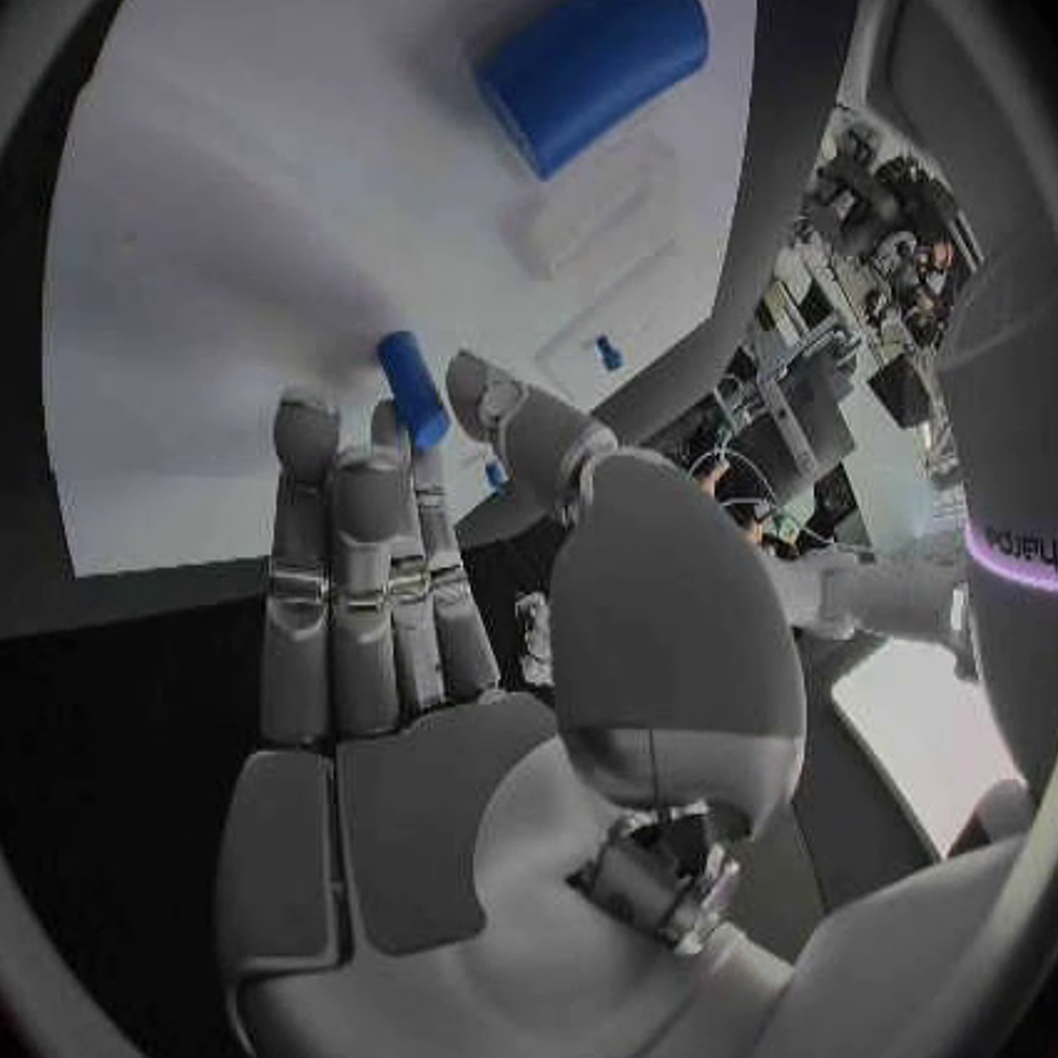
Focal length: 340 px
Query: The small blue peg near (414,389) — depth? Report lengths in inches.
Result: ~4.6 inches
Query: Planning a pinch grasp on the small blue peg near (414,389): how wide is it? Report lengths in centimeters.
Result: ~1.7 centimeters
